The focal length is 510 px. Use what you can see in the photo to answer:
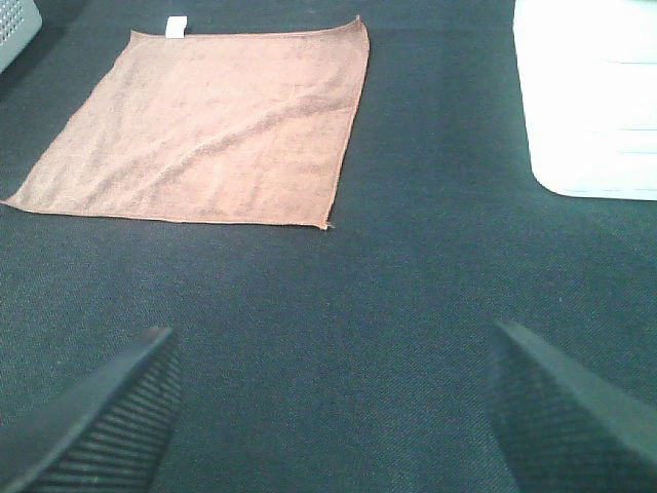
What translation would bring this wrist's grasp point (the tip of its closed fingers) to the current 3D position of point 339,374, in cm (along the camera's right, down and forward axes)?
(0.8, 7.6, 25.9)

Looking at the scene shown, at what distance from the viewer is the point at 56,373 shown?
0.396 metres

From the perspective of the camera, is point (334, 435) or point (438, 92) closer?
point (334, 435)

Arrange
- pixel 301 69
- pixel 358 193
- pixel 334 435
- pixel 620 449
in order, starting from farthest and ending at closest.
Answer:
pixel 301 69
pixel 358 193
pixel 334 435
pixel 620 449

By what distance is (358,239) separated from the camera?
0.457 metres

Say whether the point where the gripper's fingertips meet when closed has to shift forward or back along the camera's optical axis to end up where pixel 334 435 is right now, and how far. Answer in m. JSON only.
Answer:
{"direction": "forward", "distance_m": 0.232}

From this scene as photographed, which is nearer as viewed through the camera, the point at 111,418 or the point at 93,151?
the point at 111,418

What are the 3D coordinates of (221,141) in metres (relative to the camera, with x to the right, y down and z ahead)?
(-0.115, -0.094, 0.551)

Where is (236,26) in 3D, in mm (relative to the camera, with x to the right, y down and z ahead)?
(-125, -275, 700)

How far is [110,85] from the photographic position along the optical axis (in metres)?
0.633

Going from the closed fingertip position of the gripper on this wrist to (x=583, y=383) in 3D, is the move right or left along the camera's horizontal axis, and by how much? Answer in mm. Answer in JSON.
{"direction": "right", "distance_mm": 43}

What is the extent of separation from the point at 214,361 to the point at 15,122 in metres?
0.408

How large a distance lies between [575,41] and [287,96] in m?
0.321

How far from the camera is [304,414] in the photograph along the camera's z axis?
36.2 cm

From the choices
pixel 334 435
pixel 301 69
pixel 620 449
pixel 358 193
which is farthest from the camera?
pixel 301 69

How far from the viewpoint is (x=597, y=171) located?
17.17 inches

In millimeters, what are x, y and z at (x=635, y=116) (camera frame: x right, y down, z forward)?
(226, -83, 382)

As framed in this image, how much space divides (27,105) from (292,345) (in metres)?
0.464

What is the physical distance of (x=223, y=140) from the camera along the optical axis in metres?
0.552

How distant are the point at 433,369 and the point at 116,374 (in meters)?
0.315

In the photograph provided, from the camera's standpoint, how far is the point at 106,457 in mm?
84

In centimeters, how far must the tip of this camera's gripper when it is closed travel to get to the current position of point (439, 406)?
26.7

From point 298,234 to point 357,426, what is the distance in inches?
6.99

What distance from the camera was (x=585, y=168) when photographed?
43.7cm

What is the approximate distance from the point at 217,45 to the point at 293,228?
13.05 inches

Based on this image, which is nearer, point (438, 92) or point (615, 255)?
point (615, 255)

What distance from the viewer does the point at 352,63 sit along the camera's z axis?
0.628m
